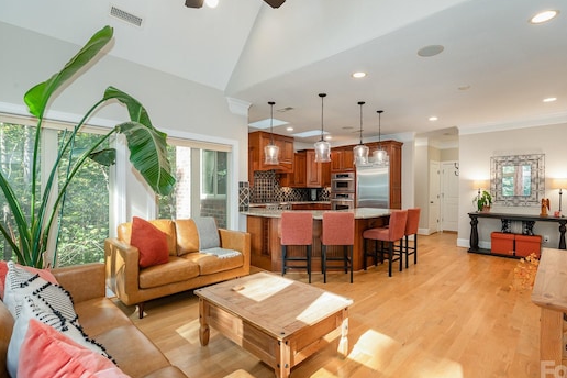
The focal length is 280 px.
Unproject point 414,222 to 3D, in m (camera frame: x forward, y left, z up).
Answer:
(4.57, -2.22, -0.56)

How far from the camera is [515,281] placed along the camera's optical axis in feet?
11.5

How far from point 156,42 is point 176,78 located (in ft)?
1.80

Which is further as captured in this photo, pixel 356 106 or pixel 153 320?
pixel 356 106

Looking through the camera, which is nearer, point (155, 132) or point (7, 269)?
point (7, 269)

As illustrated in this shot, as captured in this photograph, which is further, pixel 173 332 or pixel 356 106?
pixel 356 106

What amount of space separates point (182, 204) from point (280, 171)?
3.33 m

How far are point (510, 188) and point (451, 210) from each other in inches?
109

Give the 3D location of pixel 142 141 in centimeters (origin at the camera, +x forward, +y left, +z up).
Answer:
(226, 108, 37)

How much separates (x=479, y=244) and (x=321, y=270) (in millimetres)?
3787

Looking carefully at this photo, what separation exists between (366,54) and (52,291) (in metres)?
3.11

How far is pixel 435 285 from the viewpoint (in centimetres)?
362

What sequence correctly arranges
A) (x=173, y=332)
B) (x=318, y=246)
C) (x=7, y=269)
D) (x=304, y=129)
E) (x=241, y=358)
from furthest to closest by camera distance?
(x=304, y=129)
(x=318, y=246)
(x=173, y=332)
(x=241, y=358)
(x=7, y=269)

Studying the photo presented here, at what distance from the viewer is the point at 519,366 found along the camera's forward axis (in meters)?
1.93

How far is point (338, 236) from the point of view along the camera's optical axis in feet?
12.7

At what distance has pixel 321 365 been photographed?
80.1 inches

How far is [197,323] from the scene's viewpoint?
2.73 metres

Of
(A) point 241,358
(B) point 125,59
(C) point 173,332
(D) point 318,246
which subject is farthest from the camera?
(D) point 318,246

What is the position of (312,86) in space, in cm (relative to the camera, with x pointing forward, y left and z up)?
(382, -41, 140)

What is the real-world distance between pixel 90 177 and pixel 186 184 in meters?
1.19

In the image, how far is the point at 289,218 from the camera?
386cm

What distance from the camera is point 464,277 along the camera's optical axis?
392 cm

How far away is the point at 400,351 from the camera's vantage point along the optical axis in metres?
2.16
